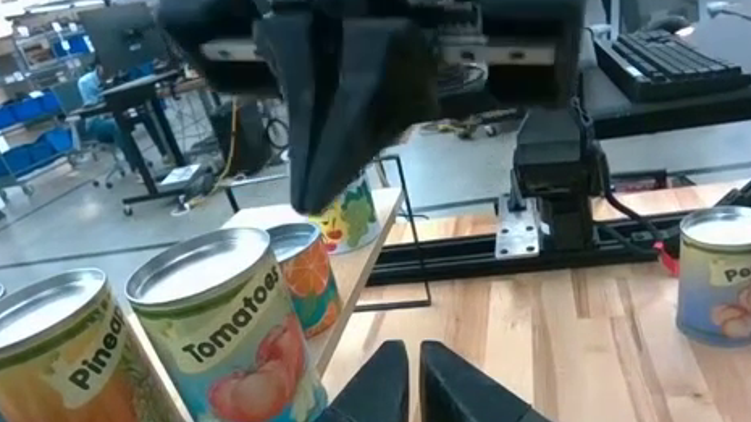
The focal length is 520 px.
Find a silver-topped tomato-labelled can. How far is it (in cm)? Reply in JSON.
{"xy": [727, 233], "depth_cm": 41.2}
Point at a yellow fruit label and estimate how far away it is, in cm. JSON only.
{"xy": [735, 269], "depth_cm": 40.3}
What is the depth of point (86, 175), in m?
5.201
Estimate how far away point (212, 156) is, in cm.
414.8
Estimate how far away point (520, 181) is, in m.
0.569
